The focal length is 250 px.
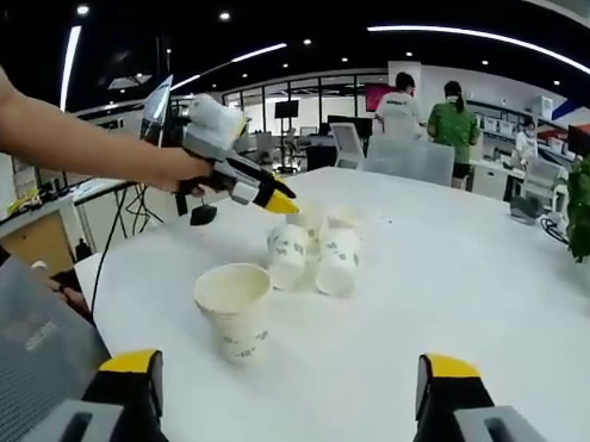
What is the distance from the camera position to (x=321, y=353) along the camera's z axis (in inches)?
9.85

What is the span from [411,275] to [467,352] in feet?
0.57

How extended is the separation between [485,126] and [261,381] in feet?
17.37

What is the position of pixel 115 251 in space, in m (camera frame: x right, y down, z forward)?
(-0.420, 0.066, 0.475)

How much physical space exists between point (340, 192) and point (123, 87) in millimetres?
5988

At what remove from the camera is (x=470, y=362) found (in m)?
0.20

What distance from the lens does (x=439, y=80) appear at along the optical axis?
394.5cm

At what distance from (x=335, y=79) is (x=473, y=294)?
607.7cm

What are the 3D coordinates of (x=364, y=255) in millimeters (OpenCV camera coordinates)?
(128, 63, 451)

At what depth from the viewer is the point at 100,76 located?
130.04 inches

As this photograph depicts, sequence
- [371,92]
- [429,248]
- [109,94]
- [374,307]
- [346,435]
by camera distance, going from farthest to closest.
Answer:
[109,94] → [371,92] → [429,248] → [374,307] → [346,435]

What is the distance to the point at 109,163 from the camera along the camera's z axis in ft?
0.82

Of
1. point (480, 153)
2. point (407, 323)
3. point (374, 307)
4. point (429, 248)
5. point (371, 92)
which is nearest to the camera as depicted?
point (407, 323)

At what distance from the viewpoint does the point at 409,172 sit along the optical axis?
109.8cm

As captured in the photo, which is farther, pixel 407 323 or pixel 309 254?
pixel 309 254

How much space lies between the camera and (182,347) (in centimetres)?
25.1

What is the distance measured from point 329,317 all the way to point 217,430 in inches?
7.73

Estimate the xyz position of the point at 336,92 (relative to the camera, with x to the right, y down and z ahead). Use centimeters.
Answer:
(99.2, -304.9, 533.3)

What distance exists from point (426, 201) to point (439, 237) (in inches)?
11.48

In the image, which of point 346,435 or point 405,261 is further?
point 405,261

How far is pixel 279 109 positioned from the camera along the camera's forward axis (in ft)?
14.93

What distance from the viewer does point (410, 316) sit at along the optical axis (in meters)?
0.29

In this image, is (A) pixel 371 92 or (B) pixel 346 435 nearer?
(B) pixel 346 435
